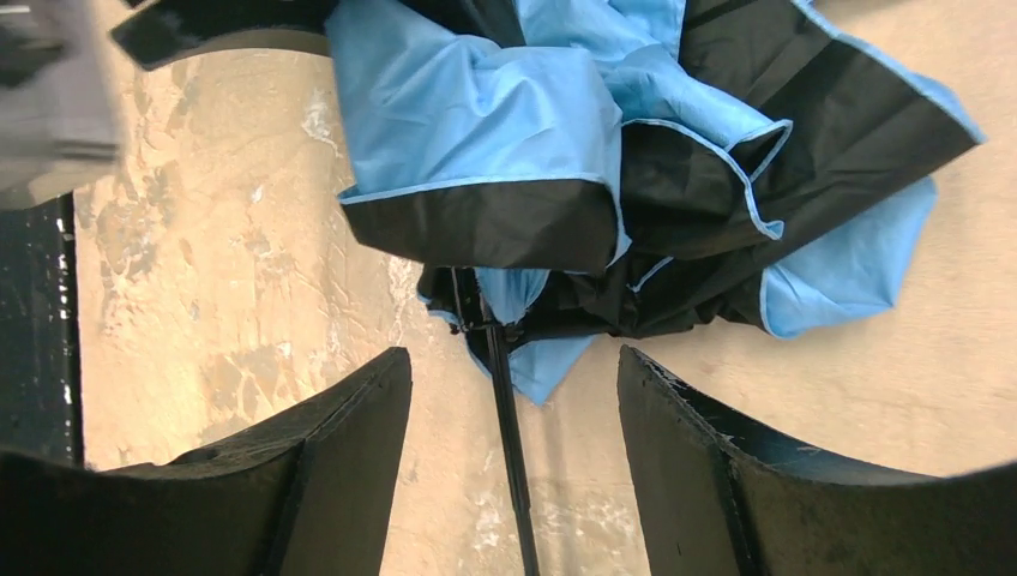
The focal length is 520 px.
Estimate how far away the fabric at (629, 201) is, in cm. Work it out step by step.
Physical size ≈ 17.9 cm
Opposite edges: (342, 201), (933, 201)
Size in the image = 933 - 342 = 591 px
Depth = focal length · physical size / size in the image = 520 · 17.9 / 591 = 15.7 cm
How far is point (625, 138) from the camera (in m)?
0.158
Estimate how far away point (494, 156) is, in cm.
13.1
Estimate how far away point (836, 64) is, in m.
0.149
